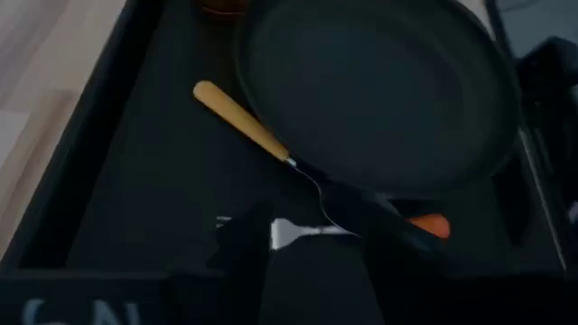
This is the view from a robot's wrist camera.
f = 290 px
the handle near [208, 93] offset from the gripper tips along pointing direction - 0.14 metres.
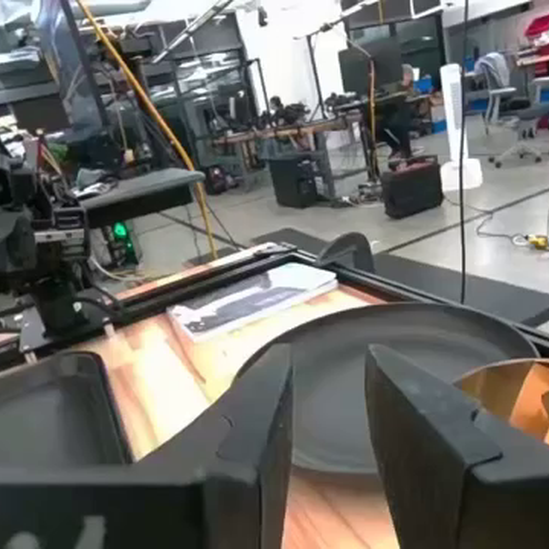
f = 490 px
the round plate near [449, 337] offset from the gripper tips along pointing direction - 0.35 metres.
